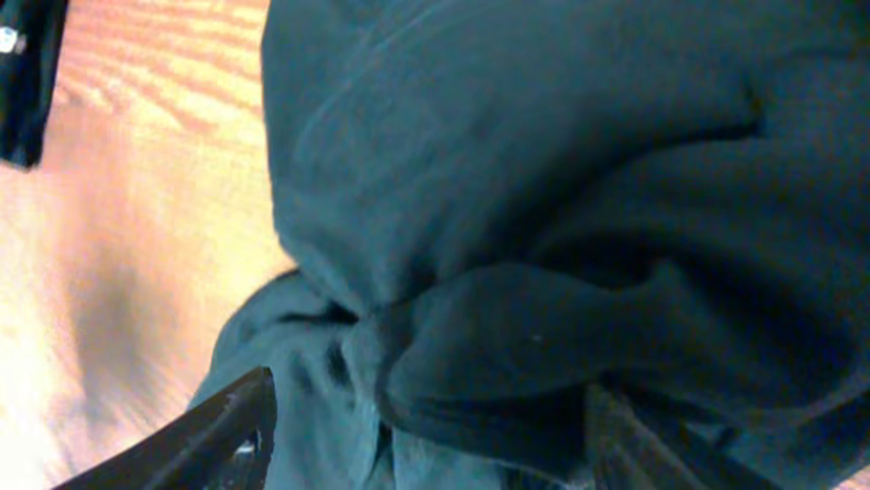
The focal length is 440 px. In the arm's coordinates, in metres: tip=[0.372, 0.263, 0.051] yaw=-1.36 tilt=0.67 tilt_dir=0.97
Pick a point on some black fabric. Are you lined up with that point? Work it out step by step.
Black fabric: at (568, 169)
Spot straight below the gripper: (442, 397)
Offset right in the picture ≈ 0.023 m
Offset up in the picture ≈ 0.055 m
Picture right, in the arm's axes = (cos(yaw), sin(yaw)) = (cos(-1.36), sin(-1.36)) = (0.209, -0.978)
Picture up, in the arm's axes = (-sin(yaw), cos(yaw)) = (0.978, 0.209)
Move = offset right * picture right + offset up * picture up = 0.023 * (0.209, -0.978) + 0.055 * (0.978, 0.209) = (0.059, -0.011) m
Target = tip + move = (0.372, 0.263) + (0.059, -0.011) = (0.431, 0.252) m
Distance to move = sqrt(0.059^2 + (-0.011)^2) = 0.060 m
Lined up (within 0.02 m)? 0.060 >= 0.02, so no
